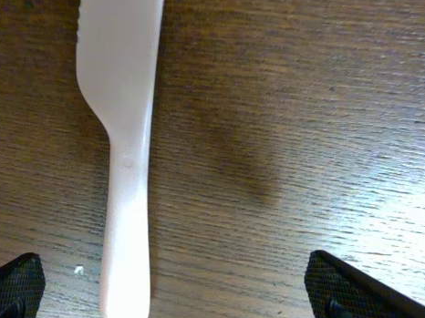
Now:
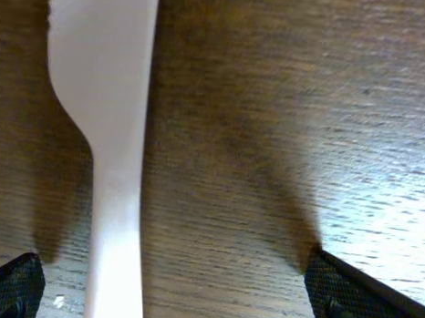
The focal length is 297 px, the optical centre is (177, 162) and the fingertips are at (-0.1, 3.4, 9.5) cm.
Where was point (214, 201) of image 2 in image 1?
[210, 182]
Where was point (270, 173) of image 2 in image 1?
[256, 157]
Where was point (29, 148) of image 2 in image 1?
[58, 137]
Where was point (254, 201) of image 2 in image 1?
[244, 182]
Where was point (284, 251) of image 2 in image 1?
[271, 225]
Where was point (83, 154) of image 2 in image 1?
[101, 141]
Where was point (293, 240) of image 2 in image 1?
[279, 216]
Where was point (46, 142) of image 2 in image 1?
[72, 132]
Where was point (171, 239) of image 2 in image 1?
[174, 215]
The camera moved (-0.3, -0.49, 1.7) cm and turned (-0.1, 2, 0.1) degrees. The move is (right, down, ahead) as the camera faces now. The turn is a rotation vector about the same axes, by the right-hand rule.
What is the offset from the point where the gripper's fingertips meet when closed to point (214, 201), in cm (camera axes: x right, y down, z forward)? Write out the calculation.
Match in image 1: (210, 182)
Lens distortion: small
Corrected for the turn = (210, 182) rotated by (0.1, -2, -0.1) degrees = (200, 181)
Disparity in y = 181 - 201 = -20 px
Pixels from centre = 181 - 162 = 19 px
Depth = (focal length · move down - pixels from centre · move ahead) / disparity = (297 · (-0.49) - 19 · 1.7) / (-20) = (-145.53 - 32.3) / (-20) = -177.83 / (-20) = 8.9 cm
Right of the camera = (x - centre x) · depth / focal length = (214 - 177) · 8.9 / 297 = 1.1 cm
Down from the camera = (y - centre y) · depth / focal length = (201 - 162) · 8.9 / 297 = 1.2 cm
Offset = (right, down, depth) - fingertips = (1.1, 1.2, 8.9) - (-0.1, 3.4, 9.5) = (1.2, -2.2, -0.6) cm
Between the fingers? no
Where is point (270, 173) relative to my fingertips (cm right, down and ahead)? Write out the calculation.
Match in image 1: (256, 157)
Lens distortion: small
Corrected for the turn = (256, 157) rotated by (0.1, -2, -0.1) degrees = (245, 156)
Disparity in x = 245 - 270 = -25 px
Pixels from centre = 245 - 177 = 68 px
Depth = (focal length · move right - pixels from centre · move ahead) / disparity = (297 · (-0.3) - 68 · 1.7) / (-25) = (-89.1 - 115.6) / (-25) = -204.7 / (-25) = 8.2 cm
Right of the camera = (x - centre x) · depth / focal length = (270 - 177) · 8.2 / 297 = 2.6 cm
Down from the camera = (y - centre y) · depth / focal length = (173 - 162) · 8.2 / 297 = 0.3 cm
Offset = (right, down, depth) - fingertips = (2.6, 0.3, 8.2) - (-0.1, 3.4, 9.5) = (2.7, -3.1, -1.3) cm
Between the fingers? no
